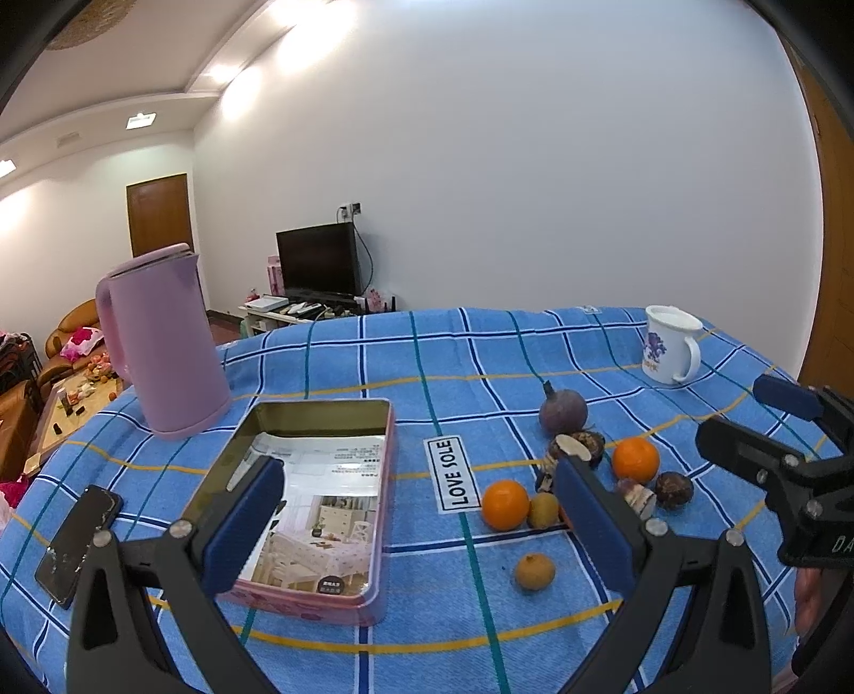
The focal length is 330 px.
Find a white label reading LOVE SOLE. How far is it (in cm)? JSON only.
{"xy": [454, 472], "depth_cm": 28.1}
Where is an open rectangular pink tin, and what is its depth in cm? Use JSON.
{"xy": [315, 496], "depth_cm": 25.6}
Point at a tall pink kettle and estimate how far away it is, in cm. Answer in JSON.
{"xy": [159, 341], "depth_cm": 28.9}
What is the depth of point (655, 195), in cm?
90.7
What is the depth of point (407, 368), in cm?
43.5
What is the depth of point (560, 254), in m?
1.260
